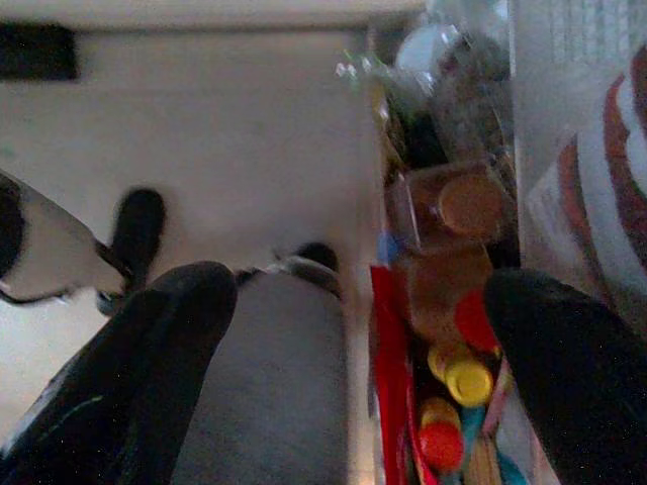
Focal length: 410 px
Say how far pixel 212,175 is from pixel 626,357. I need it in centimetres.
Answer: 60 centimetres
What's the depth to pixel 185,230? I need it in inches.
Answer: 24 inches
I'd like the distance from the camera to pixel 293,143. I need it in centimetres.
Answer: 60 centimetres
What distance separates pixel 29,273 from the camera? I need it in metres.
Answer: 0.31 metres
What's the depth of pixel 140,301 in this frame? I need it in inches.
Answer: 3 inches
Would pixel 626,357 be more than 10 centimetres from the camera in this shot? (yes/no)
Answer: No
